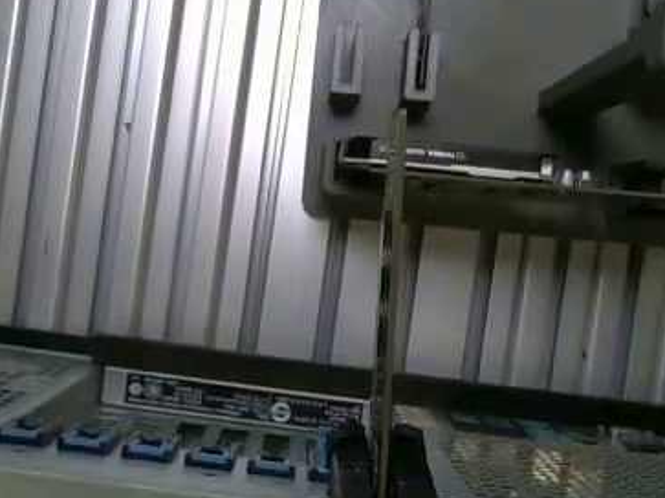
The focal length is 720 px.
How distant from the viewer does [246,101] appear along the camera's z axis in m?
0.373

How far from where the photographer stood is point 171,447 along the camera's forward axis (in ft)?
0.765

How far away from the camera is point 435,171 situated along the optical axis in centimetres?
29.9

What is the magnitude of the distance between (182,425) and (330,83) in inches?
7.06

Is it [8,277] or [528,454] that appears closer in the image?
[528,454]

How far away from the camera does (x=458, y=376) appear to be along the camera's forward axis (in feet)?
1.247

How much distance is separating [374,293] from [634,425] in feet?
0.480

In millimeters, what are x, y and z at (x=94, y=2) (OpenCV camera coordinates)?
(-123, -127, 369)

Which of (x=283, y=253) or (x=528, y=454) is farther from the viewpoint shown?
(x=283, y=253)

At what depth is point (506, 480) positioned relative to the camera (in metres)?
0.254

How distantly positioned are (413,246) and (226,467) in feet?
0.600

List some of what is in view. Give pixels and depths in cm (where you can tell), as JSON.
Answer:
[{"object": "ram", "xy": [385, 297]}, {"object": "grey holder", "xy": [501, 41], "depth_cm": 37.2}]

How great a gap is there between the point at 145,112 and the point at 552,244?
22.3 centimetres

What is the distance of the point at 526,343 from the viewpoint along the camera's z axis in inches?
15.03

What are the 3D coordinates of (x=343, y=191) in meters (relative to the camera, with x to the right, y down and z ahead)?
(0.005, -0.027, 0.334)

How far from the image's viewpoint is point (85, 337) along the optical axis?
361mm

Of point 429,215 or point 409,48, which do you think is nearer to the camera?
point 409,48

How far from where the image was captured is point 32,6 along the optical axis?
36.7 cm
